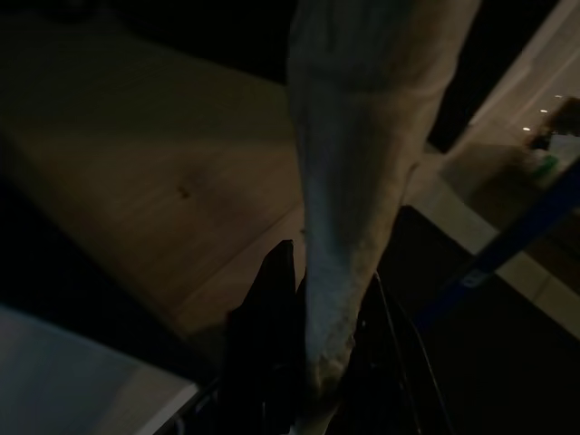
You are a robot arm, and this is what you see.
Input: For this image, determine the depth of the spot at (156, 188).
Options: 3.589 metres | 1.748 metres | 0.852 metres | 0.415 metres
Output: 0.852 metres
Input: Estimate the distance from the camera to the spot at (42, 118).
Options: 0.876 metres | 0.413 metres | 1.859 metres | 0.194 metres
Output: 0.876 metres
Input: Given 0.4 metres, is the spot at (251, 197) nearer the camera than that?
Options: No | Yes
Output: No
Input: So which is further, the spot at (6, 125) or the spot at (335, 334)?
Options: the spot at (6, 125) | the spot at (335, 334)
Output: the spot at (6, 125)
Input: What's the camera's distance to the spot at (507, 58)?
Options: 0.823 metres | 0.481 metres
Output: 0.823 metres
